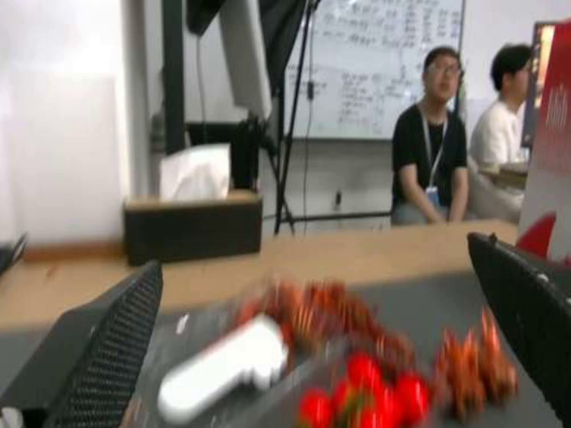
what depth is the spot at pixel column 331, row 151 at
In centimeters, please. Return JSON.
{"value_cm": 301.5}
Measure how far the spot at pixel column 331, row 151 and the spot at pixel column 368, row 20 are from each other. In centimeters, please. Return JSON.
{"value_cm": 76.9}
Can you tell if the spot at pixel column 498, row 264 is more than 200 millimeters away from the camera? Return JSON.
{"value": false}
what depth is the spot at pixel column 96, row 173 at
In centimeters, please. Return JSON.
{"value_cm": 60.3}
